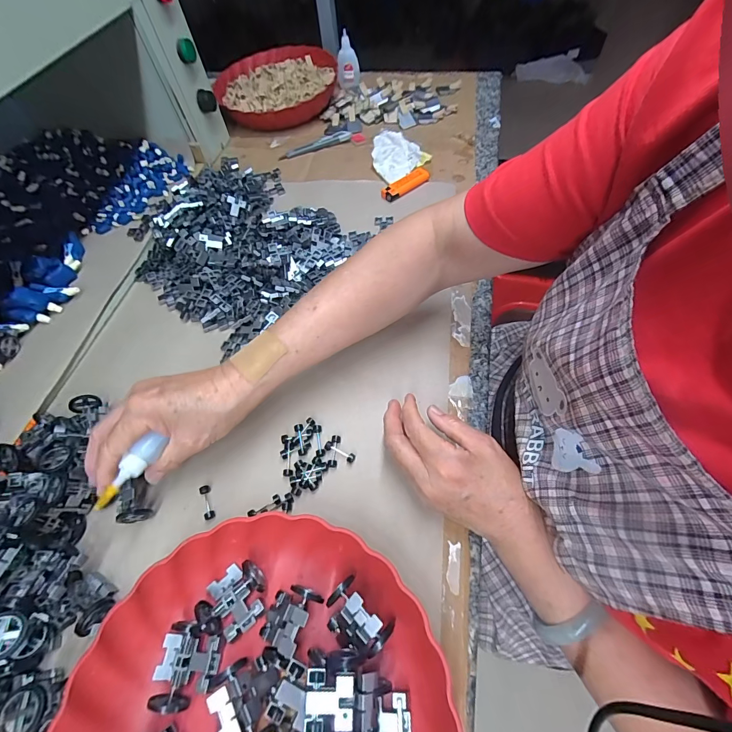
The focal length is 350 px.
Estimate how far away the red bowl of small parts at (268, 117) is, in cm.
69.8
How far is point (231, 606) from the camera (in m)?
0.269
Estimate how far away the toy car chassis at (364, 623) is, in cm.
25.7
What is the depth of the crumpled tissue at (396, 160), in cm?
57.8
